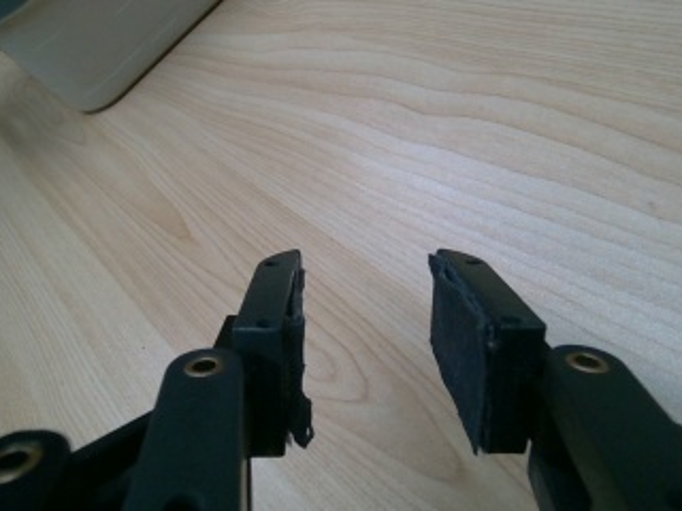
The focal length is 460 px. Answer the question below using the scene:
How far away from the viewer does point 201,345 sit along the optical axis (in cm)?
18.4

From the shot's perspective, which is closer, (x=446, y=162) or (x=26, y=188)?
(x=446, y=162)

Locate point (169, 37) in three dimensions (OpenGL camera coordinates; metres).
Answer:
(-0.118, 0.150, -0.313)

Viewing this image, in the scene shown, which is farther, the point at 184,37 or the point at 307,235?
the point at 184,37

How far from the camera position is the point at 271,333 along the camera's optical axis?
0.072 metres

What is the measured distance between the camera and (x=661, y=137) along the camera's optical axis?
161mm

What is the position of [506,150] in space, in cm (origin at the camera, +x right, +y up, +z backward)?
(6.4, 4.1, -18.0)

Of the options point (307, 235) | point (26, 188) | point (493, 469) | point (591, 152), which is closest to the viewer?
point (493, 469)

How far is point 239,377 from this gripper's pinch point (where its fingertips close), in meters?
0.052

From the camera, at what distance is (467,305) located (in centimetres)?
7.9

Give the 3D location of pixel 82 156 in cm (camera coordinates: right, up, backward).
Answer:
(-16.7, 6.4, -29.3)

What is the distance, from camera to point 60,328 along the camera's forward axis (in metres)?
0.219

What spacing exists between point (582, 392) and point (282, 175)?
17.5 cm

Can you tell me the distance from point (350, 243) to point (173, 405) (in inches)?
5.09

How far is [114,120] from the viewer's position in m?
0.300

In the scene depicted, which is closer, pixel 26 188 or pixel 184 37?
pixel 26 188

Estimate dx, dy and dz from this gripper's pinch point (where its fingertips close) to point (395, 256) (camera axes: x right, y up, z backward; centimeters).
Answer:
(1.4, 0.6, -6.2)

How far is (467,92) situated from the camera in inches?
7.96

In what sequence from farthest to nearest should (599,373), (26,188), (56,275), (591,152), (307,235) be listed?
(26,188), (56,275), (307,235), (591,152), (599,373)

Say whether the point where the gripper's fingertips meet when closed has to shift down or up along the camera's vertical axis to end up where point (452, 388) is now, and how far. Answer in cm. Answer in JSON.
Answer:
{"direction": "down", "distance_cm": 1.9}

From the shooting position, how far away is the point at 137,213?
0.242 meters

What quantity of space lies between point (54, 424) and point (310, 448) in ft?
0.389

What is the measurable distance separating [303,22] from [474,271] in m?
0.242

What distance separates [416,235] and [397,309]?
0.031m

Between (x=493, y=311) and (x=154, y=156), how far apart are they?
9.42 inches

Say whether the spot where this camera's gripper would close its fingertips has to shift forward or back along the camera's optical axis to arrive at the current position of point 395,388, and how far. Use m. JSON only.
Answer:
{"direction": "forward", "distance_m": 0.037}

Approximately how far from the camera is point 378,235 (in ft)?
0.596
